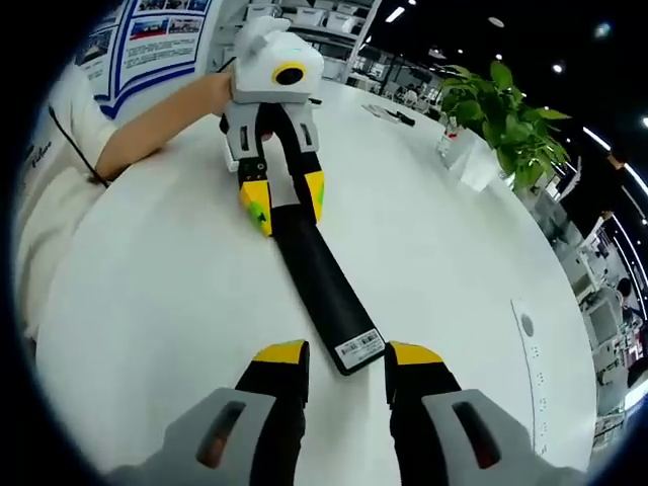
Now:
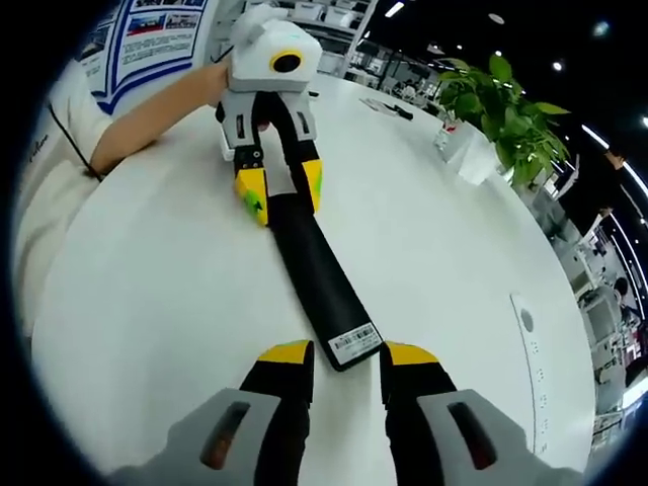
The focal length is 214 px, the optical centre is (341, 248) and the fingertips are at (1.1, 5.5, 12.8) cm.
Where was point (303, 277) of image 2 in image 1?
[308, 286]
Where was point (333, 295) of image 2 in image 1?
[338, 302]
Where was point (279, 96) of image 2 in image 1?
[283, 108]
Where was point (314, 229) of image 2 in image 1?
[317, 238]
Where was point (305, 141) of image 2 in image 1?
[308, 152]
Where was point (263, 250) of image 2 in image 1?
[268, 259]
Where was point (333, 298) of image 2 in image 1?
[338, 305]
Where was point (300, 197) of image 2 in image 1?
[303, 208]
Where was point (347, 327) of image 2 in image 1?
[352, 333]
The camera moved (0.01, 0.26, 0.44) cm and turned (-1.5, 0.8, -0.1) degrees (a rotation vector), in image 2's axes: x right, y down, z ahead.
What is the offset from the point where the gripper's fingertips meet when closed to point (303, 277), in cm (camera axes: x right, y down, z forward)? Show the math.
Same point in image 1: (308, 286)
Lens distortion: small
Without the rotation = (308, 286) rotated by (1.5, -0.8, 0.1) degrees = (305, 280)
Shift in y = 280 - 277 = 3 px, too small to triangulate
Estimated depth ≈ 14.3 cm
Right of the camera = (x - centre x) × depth / focal length = (303 - 341) × 14.3 / 214 = -2.5 cm
Down from the camera = (y - centre y) × depth / focal length = (277 - 248) × 14.3 / 214 = 1.9 cm
From the fingertips = (right, down, depth) - fingertips = (-2.5, 1.9, 14.3) - (1.1, 5.5, 12.8) = (-3.6, -3.6, 1.5) cm
Would the fingertips close on that exact spot? no
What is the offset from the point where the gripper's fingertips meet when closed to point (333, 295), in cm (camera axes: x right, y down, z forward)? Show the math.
Same point in image 1: (338, 302)
Lens distortion: small
Without the rotation = (338, 302) rotated by (1.5, -0.8, 0.1) degrees = (335, 296)
Shift in x = 335 - 333 = 2 px, too small to triangulate
Estimated depth ≈ 13.7 cm
Right of the camera = (x - centre x) × depth / focal length = (333 - 341) × 13.7 / 214 = -0.5 cm
Down from the camera = (y - centre y) × depth / focal length = (295 - 248) × 13.7 / 214 = 3.0 cm
From the fingertips = (right, down, depth) - fingertips = (-0.5, 3.0, 13.7) - (1.1, 5.5, 12.8) = (-1.6, -2.5, 0.9) cm
Would the fingertips close on that exact spot? no
